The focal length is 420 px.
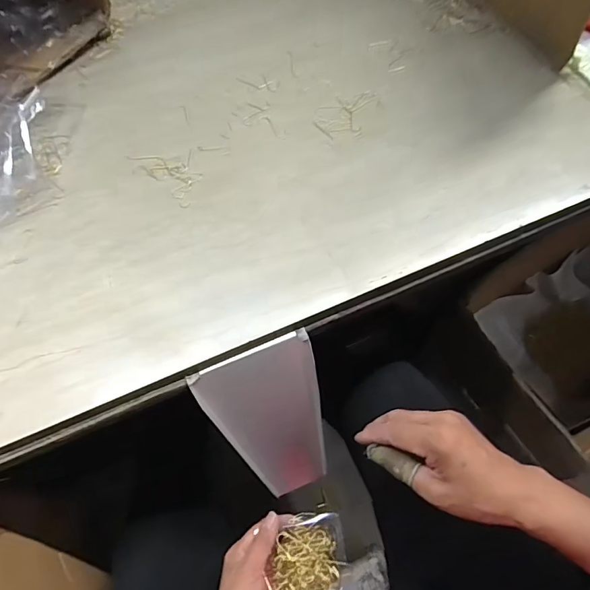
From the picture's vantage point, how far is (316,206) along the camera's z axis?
1.468 feet

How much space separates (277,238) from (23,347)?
0.871 feet

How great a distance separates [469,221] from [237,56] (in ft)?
1.245

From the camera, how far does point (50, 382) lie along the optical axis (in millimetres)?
383

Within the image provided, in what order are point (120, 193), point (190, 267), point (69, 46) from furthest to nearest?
point (69, 46), point (120, 193), point (190, 267)

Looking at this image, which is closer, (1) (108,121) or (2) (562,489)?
(2) (562,489)

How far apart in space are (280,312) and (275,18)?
0.456 meters

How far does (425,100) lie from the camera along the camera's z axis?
0.516 meters

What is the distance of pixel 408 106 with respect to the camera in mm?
510

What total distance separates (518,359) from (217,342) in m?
0.892

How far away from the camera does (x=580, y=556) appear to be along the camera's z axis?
0.308 metres

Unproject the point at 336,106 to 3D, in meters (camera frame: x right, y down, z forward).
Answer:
(0.051, -0.233, 0.523)

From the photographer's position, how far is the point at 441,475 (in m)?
0.326

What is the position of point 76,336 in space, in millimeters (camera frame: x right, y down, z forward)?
(-209, 40, 405)

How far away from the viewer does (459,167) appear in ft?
1.562

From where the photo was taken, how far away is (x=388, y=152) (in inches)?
18.92

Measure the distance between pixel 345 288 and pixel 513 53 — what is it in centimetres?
41.5

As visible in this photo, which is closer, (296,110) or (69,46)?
(296,110)

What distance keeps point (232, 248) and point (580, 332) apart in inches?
40.04

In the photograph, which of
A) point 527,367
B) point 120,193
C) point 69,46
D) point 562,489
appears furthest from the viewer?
point 527,367

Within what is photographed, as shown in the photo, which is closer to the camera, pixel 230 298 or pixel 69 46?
pixel 230 298

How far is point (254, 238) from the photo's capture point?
43.7 centimetres

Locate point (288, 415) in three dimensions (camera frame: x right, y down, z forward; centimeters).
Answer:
(-0.6, 12.0, 42.1)
